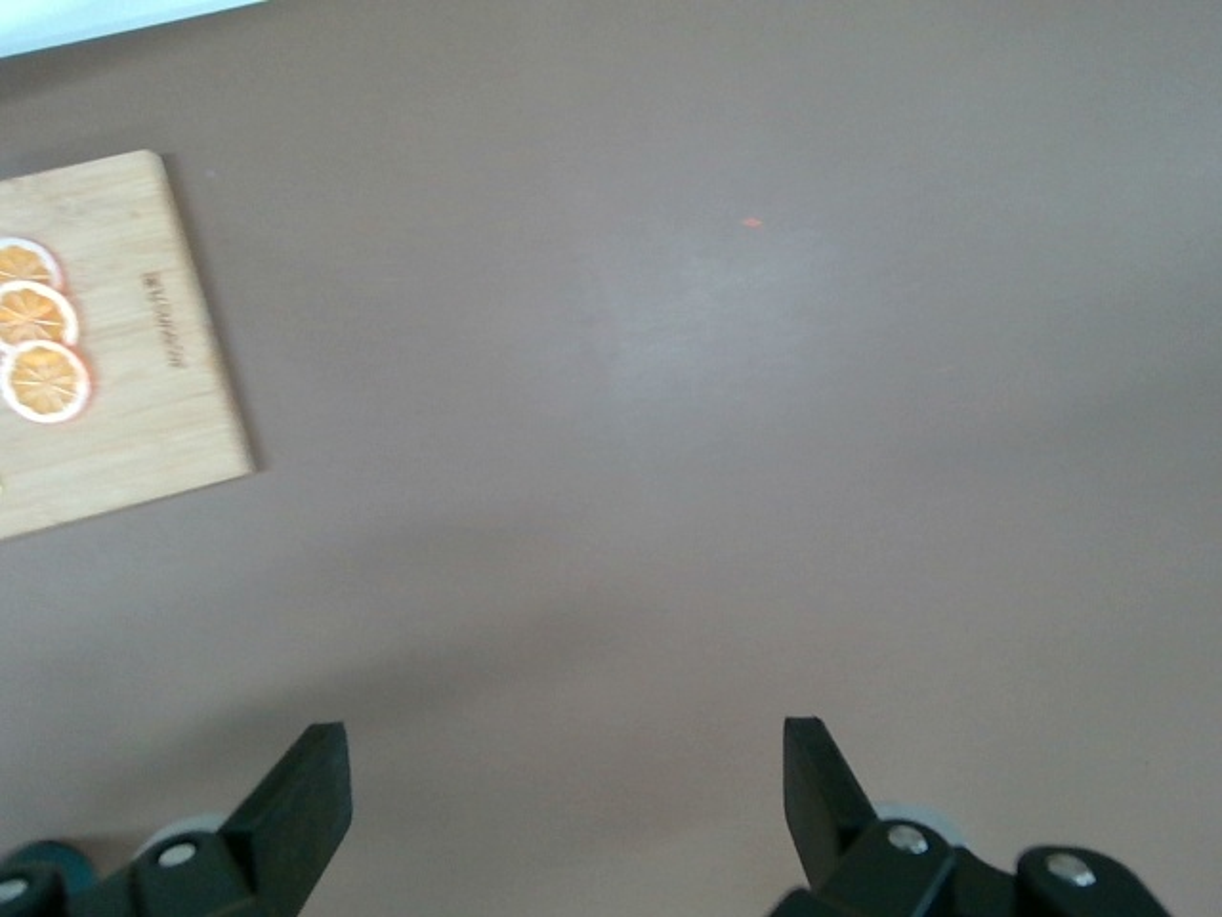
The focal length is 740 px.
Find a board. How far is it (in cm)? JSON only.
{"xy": [155, 434], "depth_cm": 52.4}
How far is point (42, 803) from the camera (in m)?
0.549
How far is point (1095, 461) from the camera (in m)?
0.605
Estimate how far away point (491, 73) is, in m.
0.543
